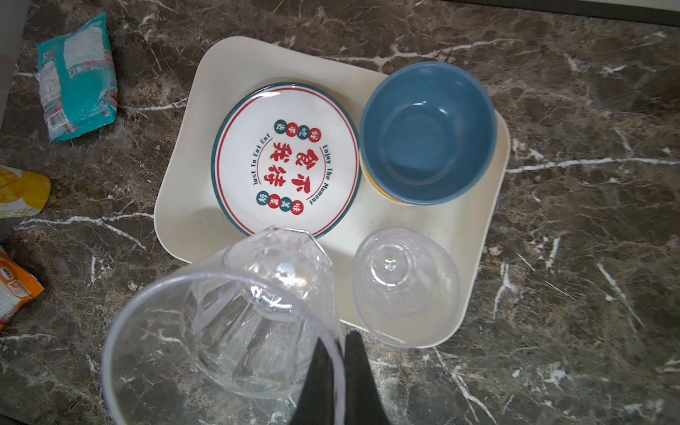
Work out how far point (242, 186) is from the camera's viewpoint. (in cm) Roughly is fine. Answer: about 32 cm
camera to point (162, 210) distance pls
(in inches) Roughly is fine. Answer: about 11 in
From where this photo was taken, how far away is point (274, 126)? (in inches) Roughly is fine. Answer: about 13 in
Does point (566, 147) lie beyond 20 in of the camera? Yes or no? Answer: no
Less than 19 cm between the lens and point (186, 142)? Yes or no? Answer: no
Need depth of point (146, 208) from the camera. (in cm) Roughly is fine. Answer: about 36 cm
